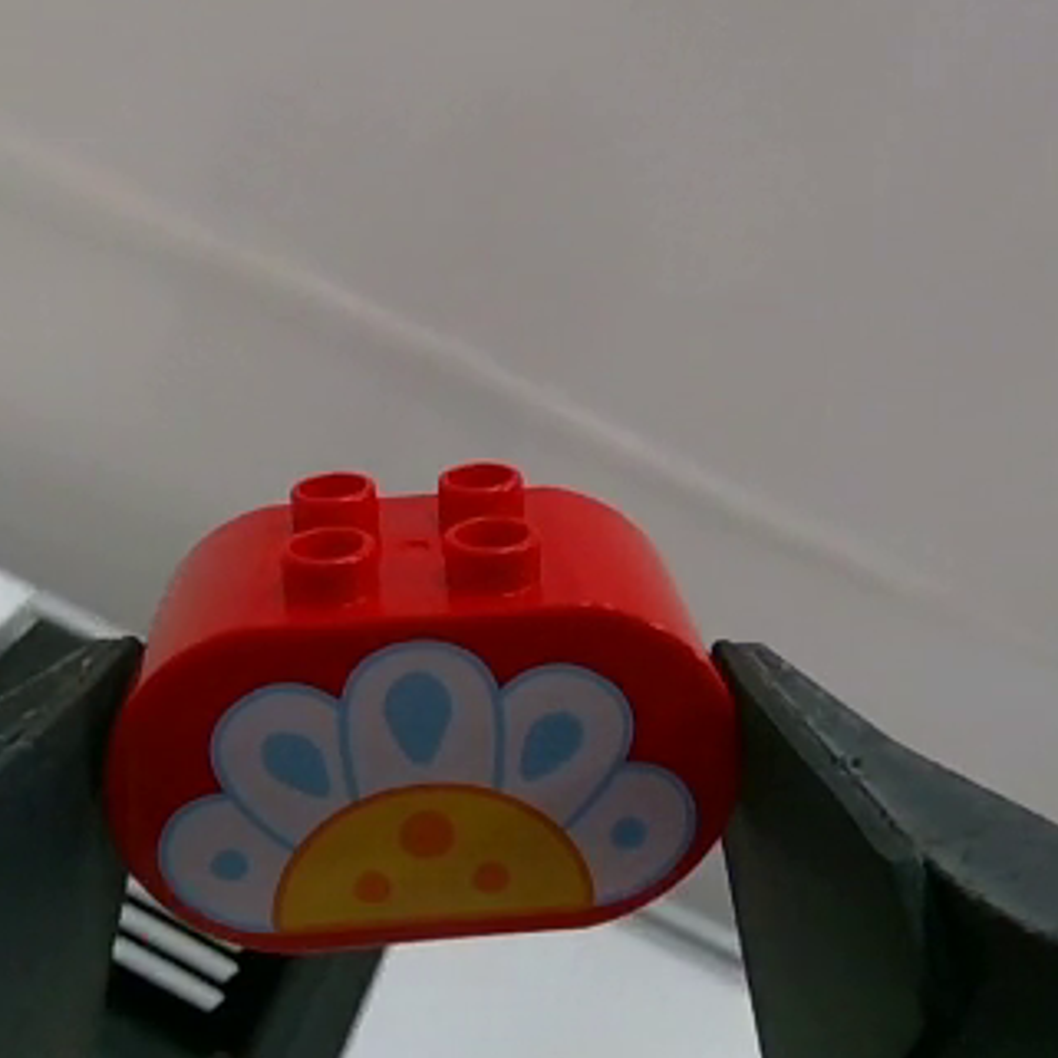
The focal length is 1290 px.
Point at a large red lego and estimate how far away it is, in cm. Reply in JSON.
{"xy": [423, 716], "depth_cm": 12.1}
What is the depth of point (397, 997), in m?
0.417
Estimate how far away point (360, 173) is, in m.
0.446
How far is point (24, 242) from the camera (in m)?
0.486
